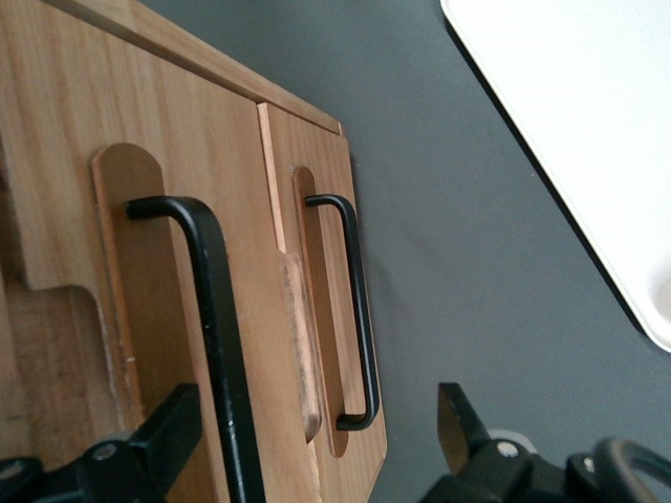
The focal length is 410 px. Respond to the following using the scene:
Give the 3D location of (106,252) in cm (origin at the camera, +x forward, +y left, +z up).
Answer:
(14.2, 8.3, 0.0)

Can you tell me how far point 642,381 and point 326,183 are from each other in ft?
1.03

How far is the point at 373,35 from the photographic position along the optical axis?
14.95 inches

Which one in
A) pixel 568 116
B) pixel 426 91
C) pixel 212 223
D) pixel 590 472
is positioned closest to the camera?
pixel 590 472

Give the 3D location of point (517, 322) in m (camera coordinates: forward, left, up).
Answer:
(0.367, -0.161, -0.064)

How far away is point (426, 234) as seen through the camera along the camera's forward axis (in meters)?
0.39

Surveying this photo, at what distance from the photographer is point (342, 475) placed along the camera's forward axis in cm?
29.5

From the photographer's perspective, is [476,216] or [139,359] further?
[476,216]

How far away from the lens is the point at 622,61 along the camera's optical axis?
31.4 centimetres

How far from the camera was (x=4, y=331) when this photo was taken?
0.11 metres

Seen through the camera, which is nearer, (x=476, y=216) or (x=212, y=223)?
(x=212, y=223)

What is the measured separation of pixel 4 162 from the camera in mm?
115

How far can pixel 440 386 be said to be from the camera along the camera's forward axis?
136mm

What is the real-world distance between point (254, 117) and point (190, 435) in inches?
7.04

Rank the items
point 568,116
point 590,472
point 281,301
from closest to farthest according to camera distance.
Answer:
point 590,472
point 281,301
point 568,116

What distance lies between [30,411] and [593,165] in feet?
1.26

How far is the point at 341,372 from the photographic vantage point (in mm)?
303

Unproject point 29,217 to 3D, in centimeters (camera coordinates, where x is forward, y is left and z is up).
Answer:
(12.0, 9.3, 1.0)

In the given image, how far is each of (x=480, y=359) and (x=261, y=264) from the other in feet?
0.83

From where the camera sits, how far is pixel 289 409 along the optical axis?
24.1 centimetres

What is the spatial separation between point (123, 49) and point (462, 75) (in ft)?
0.95

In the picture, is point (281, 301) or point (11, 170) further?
point (281, 301)

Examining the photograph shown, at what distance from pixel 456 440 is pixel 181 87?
18.3cm
